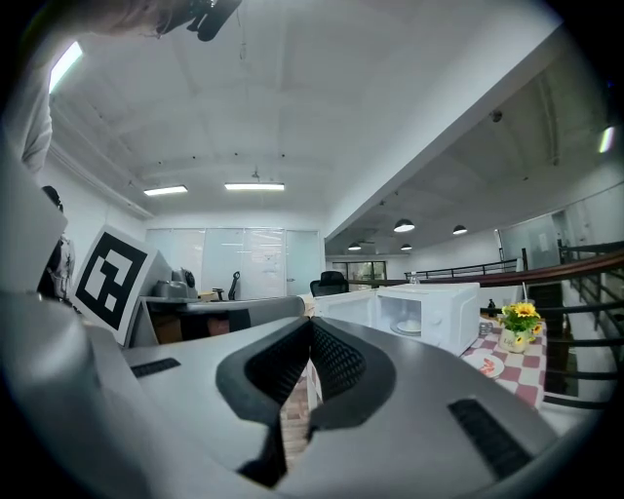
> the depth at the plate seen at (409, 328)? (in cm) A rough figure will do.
Depth: 56 cm.
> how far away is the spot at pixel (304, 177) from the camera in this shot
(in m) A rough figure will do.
Around 3.47 m.
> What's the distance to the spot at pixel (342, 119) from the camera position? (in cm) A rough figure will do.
That's 205 cm.
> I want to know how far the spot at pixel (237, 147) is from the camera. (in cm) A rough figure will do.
Approximately 253 cm.
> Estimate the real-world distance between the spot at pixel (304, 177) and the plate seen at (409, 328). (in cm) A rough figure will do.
I get 367 cm.
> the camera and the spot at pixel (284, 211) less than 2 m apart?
no
